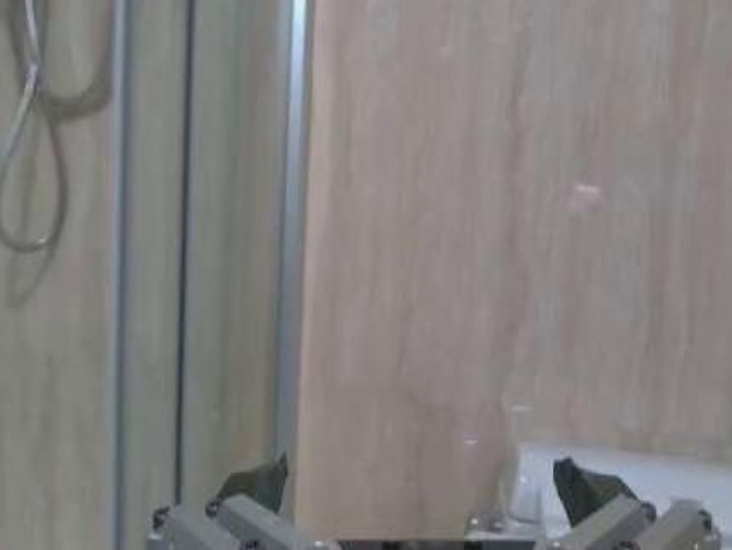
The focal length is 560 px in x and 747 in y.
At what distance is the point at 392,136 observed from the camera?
0.979m

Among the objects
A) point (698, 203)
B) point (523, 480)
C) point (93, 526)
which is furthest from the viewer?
point (93, 526)

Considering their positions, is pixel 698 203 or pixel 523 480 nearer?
pixel 523 480

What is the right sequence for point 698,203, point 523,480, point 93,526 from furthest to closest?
point 93,526
point 698,203
point 523,480

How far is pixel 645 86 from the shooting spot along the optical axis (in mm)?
906

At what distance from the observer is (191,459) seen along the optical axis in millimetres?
692

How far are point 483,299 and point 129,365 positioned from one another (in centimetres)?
58.3

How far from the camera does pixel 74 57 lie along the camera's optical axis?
3.420ft

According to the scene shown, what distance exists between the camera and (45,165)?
1063 mm

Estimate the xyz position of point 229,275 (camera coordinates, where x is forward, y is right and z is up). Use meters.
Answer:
(0.901, -0.215, -0.003)

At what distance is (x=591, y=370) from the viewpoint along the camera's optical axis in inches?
37.10

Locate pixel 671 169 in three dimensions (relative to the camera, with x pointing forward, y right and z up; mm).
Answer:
(905, 513, 133)

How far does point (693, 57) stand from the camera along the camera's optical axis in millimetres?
894

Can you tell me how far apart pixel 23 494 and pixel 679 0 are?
4.404 feet

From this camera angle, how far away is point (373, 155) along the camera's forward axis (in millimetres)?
985

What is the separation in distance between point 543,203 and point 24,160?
0.940 meters

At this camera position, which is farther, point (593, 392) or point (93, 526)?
point (93, 526)

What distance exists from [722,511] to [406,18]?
74.8cm

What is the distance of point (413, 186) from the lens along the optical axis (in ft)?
3.195

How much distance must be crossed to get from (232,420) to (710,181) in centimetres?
86.3

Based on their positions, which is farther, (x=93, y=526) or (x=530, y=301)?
(x=93, y=526)

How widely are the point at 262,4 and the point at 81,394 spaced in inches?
24.54

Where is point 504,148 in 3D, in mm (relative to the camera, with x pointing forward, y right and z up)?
(946, 238, 161)
